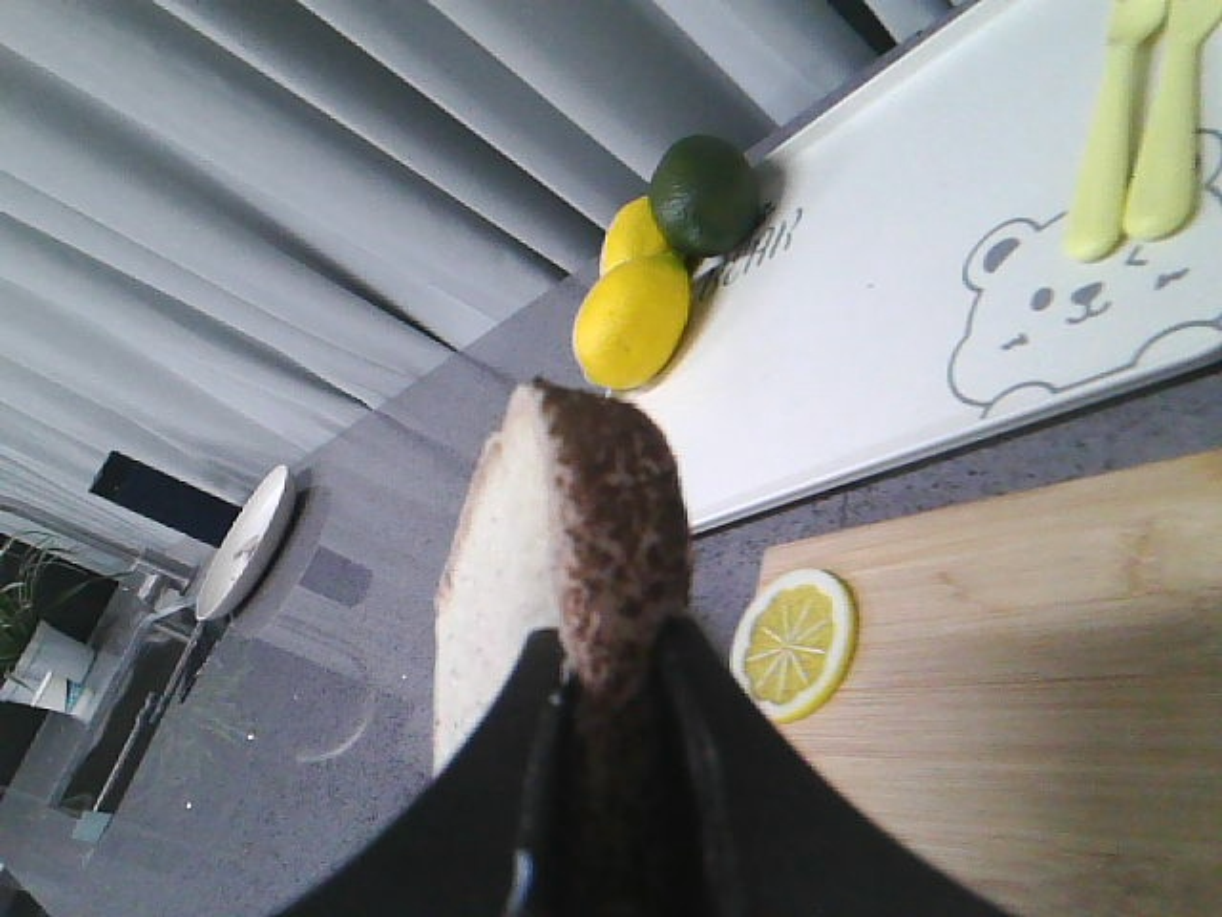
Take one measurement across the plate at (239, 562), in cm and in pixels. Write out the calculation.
True size ≈ 20.0 cm
Opposite edges: (204, 620), (290, 478)
Size in the image = √((290 − 204)² + (620 − 478)²) = 166 px
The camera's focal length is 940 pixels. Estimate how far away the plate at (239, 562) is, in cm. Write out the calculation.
Distance = focal length × true size ÷ size in the image = 940 × 20.0 ÷ 166 = 113.3 cm
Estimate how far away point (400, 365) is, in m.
1.03
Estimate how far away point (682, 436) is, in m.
0.52
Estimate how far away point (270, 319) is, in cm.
102.3
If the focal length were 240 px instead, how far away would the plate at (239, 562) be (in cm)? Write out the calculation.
Distance = focal length × true size ÷ size in the image = 240 × 20.0 ÷ 166 = 28.9 cm
